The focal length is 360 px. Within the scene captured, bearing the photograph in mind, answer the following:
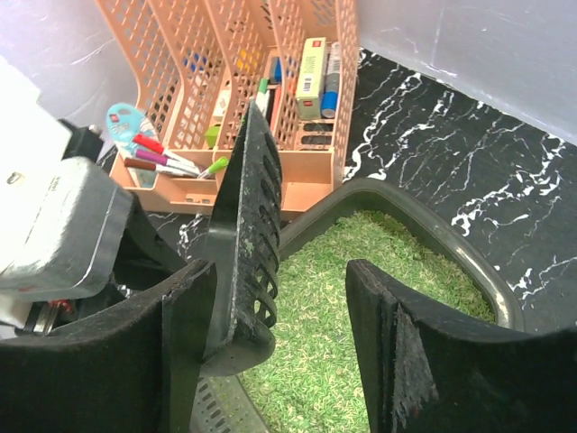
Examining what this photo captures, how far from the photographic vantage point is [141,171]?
514mm

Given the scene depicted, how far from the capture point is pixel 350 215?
47.8 centimetres

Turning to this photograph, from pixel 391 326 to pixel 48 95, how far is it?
0.661m

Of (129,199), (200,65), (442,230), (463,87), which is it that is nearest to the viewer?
(129,199)

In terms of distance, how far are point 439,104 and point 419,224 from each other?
259 mm

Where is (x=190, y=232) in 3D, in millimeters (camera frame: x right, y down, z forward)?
(-153, 19, 550)

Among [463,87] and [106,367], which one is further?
[463,87]

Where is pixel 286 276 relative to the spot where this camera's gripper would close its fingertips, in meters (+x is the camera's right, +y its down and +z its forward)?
(0.004, 0.055, 0.304)

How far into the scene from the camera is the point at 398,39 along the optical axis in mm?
552

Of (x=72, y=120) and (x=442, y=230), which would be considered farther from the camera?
(x=72, y=120)

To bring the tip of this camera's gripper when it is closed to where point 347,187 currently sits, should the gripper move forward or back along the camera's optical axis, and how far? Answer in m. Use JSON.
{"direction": "forward", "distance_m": 0.239}

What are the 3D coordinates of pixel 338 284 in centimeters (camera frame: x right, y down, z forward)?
(6.0, 7.9, 43.2)

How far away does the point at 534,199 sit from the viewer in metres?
0.440

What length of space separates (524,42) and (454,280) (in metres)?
0.296

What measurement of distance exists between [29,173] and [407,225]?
413 mm

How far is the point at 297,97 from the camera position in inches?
20.17

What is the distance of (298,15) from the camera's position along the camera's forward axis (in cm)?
52.1

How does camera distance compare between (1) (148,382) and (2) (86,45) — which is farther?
(2) (86,45)

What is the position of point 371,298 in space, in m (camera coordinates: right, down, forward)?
(0.023, 0.022, 0.098)

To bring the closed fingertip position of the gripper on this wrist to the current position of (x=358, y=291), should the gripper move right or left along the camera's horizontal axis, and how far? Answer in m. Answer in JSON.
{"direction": "right", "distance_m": 0.030}

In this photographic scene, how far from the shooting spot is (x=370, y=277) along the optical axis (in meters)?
0.115

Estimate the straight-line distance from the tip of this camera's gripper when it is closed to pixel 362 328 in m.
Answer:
0.056

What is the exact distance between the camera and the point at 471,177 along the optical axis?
0.470 metres

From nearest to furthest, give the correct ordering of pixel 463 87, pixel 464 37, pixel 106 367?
pixel 106 367, pixel 464 37, pixel 463 87

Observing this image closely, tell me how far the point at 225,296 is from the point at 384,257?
27.0 cm

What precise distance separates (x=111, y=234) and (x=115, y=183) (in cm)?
1.8

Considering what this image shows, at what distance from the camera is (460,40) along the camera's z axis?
478 millimetres
